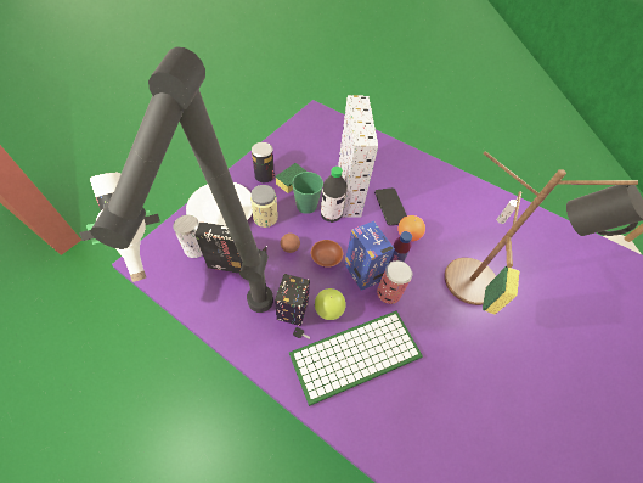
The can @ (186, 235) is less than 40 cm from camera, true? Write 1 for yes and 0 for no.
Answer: 0
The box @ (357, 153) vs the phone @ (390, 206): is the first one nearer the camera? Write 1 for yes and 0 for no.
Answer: 1
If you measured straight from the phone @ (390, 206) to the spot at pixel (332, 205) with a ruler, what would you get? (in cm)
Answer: 21.7
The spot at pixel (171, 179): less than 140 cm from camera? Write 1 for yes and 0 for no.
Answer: 0
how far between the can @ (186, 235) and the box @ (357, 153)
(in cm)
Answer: 48.7
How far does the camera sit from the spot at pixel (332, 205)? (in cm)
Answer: 106.3
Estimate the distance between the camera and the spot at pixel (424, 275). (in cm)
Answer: 104.3
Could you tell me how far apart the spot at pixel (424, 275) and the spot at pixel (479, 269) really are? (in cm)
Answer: 14.2
